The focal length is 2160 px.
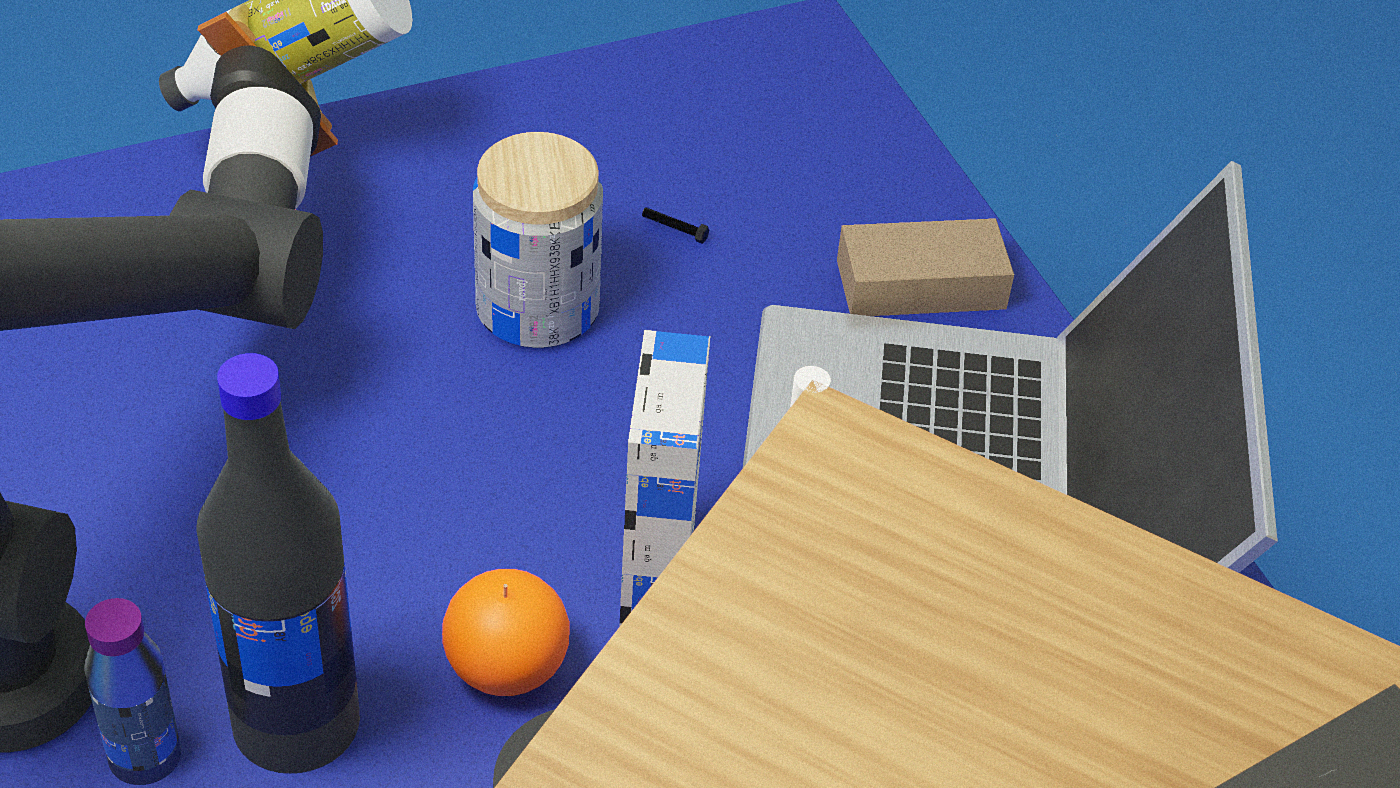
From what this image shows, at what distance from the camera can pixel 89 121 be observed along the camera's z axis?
9.193 feet

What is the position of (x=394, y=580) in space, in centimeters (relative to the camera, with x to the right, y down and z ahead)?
(-19.4, 11.9, 137.3)

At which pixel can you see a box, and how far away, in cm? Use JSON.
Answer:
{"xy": [662, 458], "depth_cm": 123.5}

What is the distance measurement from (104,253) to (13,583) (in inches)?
7.33

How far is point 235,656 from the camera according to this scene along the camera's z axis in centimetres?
119.7

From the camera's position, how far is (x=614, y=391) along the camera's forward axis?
1497 millimetres

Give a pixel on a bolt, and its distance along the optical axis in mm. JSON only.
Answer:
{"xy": [678, 224], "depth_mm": 1604}

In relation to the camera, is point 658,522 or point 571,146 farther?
point 571,146

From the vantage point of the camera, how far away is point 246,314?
136.5cm

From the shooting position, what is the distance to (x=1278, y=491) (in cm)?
247.9

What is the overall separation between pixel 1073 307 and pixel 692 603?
212.0 cm

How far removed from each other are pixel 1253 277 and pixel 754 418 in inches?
56.16

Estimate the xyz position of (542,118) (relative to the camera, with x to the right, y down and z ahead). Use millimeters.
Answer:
(-123, -216, 1692)

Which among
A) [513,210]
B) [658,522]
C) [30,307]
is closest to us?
[30,307]

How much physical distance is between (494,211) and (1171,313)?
0.45 m

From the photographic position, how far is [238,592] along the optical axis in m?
1.15

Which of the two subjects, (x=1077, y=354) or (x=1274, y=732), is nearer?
(x=1274, y=732)

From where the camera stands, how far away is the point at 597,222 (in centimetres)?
146.5

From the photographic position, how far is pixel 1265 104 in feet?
9.73
